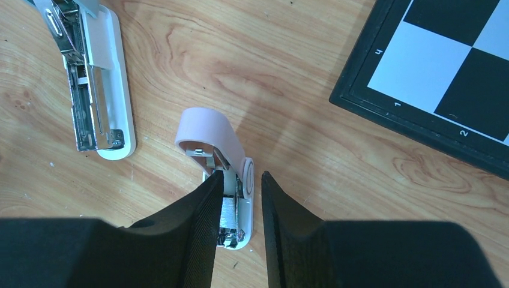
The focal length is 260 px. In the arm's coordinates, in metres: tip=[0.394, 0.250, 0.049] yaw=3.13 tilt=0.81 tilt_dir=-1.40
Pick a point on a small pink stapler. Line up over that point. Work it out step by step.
Small pink stapler: pixel (207, 140)
Spot straight below the gripper: (241, 176)
Offset right in the image ≈ -0.003 m
Offset up in the image ≈ 0.023 m
Image right, in the arm's axes = (cos(yaw), sin(yaw)) = (cos(3.13), sin(3.13)) = (-1.000, 0.012)
Image up, in the arm's axes = (-sin(yaw), cos(yaw)) = (-0.012, -1.000)
Move = offset right × image right + offset up × image up = -0.003 × (-1.000, 0.012) + 0.023 × (-0.012, -1.000) = (0.003, -0.023) m
Goal = tip + move = (0.394, 0.250) + (0.003, -0.023) = (0.397, 0.227) m
Length of the move = √(0.003² + (-0.023)²) = 0.023 m
Lined up already (within 0.02 m)? 0.023 ≥ 0.02, so no
